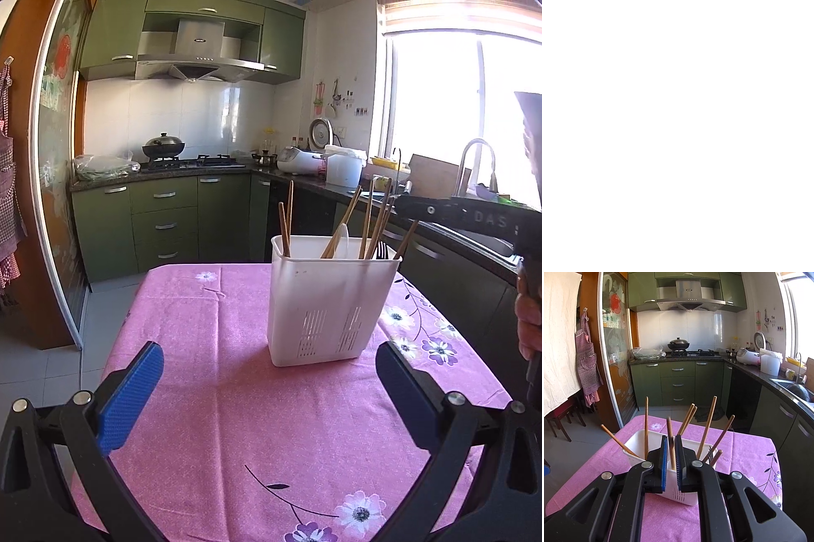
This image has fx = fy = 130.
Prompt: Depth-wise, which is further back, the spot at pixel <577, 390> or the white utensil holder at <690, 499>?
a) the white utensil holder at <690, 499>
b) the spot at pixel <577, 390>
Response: b) the spot at pixel <577, 390>

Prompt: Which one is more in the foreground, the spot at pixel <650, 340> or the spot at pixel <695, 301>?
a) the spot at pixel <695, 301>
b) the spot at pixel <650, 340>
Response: a) the spot at pixel <695, 301>

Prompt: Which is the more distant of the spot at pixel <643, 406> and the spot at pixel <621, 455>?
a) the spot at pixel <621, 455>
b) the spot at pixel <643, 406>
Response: b) the spot at pixel <643, 406>

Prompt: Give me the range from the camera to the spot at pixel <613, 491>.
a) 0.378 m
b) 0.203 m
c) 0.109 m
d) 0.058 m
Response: d) 0.058 m

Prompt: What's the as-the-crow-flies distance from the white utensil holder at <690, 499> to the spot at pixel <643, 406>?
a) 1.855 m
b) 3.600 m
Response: a) 1.855 m

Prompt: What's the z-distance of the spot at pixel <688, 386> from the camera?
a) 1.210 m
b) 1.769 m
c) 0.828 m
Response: b) 1.769 m

